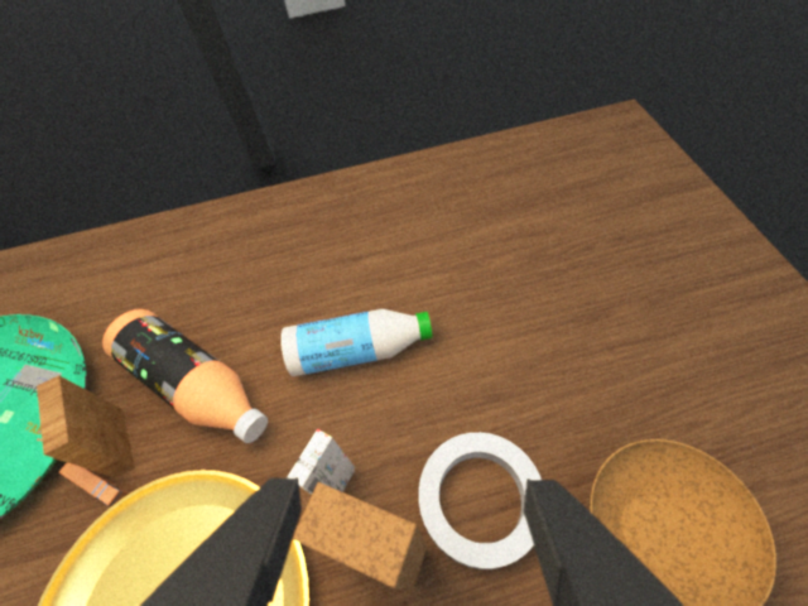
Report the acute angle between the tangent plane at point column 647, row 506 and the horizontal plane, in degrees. 0 degrees
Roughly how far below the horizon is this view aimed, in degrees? 57 degrees
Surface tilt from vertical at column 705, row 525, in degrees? 51 degrees
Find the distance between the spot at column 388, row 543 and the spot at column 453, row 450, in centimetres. 17.4 centimetres
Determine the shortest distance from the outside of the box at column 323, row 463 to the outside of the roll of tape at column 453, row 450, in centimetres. 6.6 centimetres
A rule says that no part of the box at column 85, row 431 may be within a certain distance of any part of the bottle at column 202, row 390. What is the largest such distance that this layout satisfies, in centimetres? 3.4 centimetres
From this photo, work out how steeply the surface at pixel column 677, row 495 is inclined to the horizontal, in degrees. 38 degrees
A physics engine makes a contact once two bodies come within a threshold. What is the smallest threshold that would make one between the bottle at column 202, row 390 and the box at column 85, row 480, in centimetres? 8.6 centimetres
